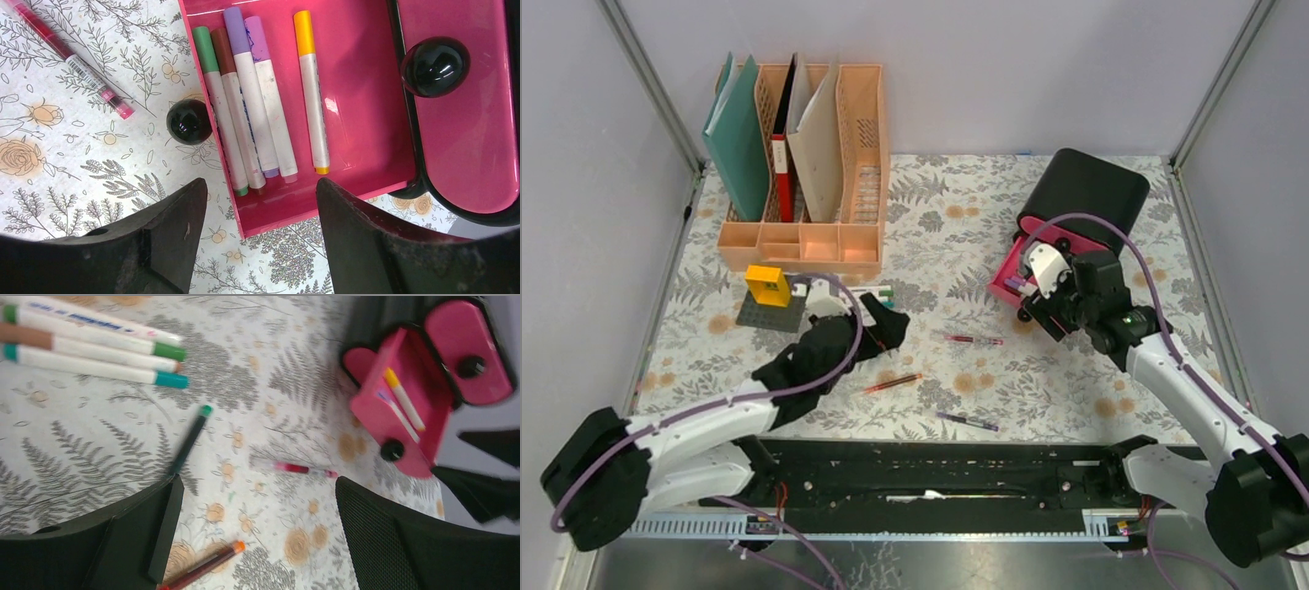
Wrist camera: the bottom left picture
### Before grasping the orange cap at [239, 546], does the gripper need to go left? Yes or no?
Yes

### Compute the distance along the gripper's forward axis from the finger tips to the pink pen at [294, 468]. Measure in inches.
Around 4 in to go.

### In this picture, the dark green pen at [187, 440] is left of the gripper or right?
Should be left.

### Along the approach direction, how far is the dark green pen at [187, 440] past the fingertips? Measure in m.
0.07 m from the fingertips.

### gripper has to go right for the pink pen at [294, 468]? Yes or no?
Yes

